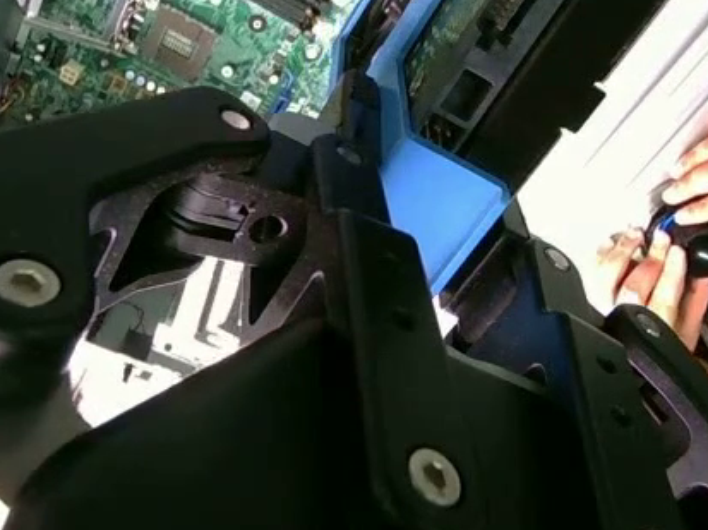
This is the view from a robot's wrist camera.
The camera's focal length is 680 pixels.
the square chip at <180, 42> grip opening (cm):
4.0
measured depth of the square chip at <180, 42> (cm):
43.8
